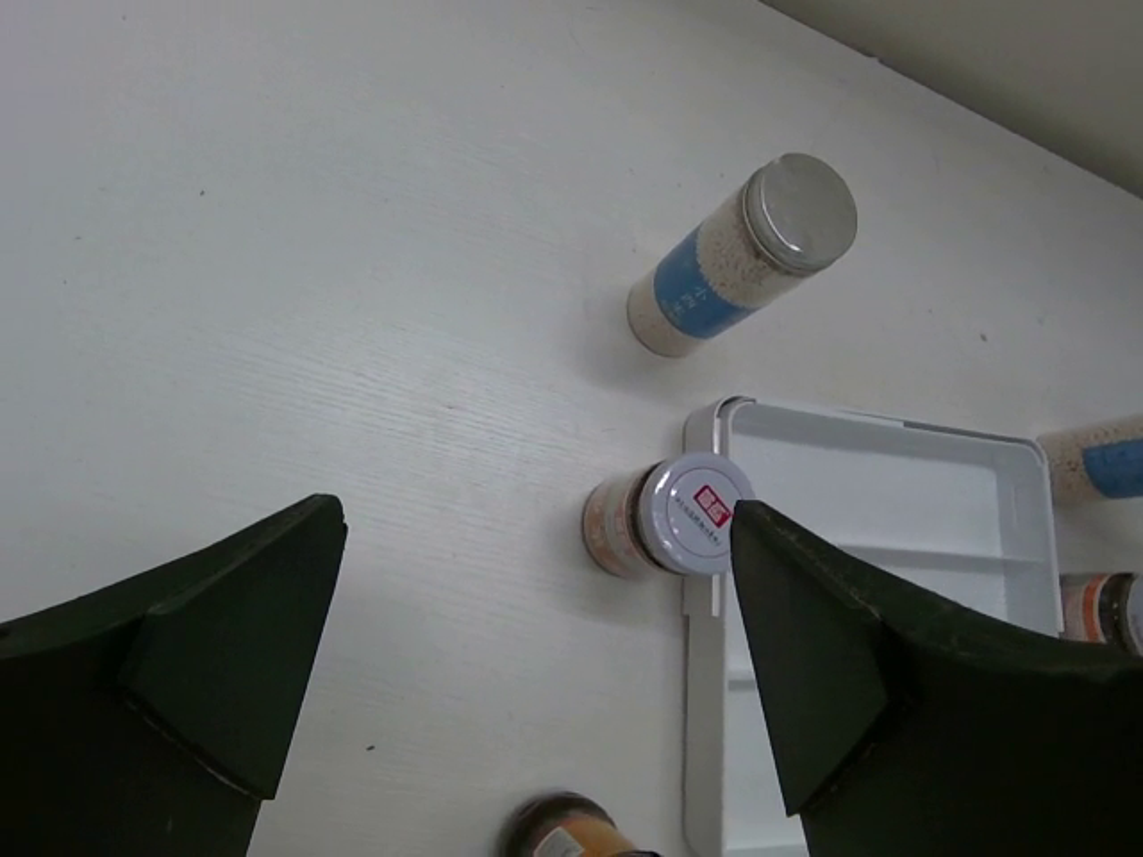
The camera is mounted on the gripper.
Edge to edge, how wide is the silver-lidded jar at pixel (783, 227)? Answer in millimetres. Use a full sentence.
The silver-lidded jar at pixel (783, 227) is approximately 55 mm in width.
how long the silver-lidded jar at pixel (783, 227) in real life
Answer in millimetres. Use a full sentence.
End to end, the silver-lidded jar at pixel (783, 227) spans about 151 mm.
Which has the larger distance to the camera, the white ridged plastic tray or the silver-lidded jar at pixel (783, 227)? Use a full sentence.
As for the white ridged plastic tray and the silver-lidded jar at pixel (783, 227), the farther away is the white ridged plastic tray.
